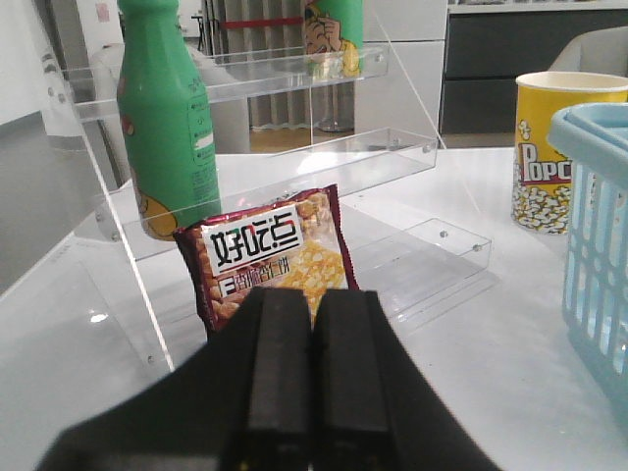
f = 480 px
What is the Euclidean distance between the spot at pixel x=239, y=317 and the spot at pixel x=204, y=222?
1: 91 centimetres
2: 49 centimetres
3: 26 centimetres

3: 26 centimetres

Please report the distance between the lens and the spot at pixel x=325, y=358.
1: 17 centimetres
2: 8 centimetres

2: 8 centimetres

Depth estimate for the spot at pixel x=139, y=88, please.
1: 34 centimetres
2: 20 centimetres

1: 34 centimetres

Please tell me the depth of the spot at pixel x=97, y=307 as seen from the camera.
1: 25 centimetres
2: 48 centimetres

2: 48 centimetres

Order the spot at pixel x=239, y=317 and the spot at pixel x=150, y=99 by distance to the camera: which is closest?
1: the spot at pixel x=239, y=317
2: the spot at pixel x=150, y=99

1: the spot at pixel x=239, y=317

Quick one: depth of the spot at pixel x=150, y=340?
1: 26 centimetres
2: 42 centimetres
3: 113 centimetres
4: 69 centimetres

2: 42 centimetres

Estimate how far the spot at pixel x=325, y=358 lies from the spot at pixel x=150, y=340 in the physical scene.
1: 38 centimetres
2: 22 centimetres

1: 38 centimetres

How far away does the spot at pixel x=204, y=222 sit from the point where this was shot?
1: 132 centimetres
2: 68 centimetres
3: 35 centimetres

3: 35 centimetres

